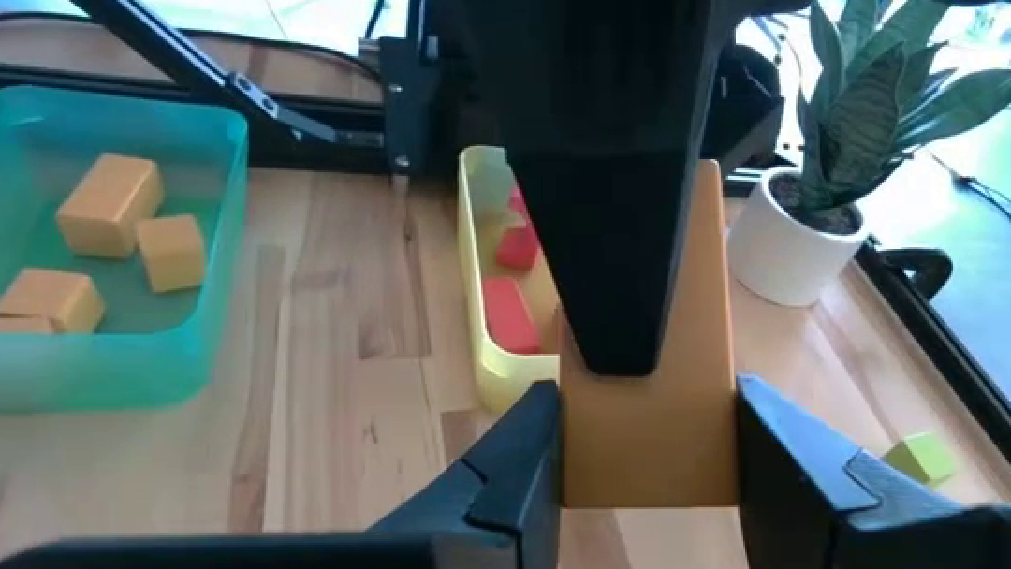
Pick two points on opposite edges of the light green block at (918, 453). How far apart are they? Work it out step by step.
Physical size ≈ 3.6 cm
Edges: (900, 443), (952, 473)
Apparent size = √((952 - 900)² + (473 - 443)²) = 60 px
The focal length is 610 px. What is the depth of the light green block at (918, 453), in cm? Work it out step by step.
Depth = focal length × physical size / apparent size = 610 × 3.6 / 60 = 36.6 cm
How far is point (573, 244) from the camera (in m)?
0.077
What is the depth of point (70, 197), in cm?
34.3
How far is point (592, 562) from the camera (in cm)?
31.4
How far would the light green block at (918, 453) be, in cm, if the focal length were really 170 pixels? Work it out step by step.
Depth = focal length × physical size / apparent size = 170 × 3.6 / 60 = 10.2 cm
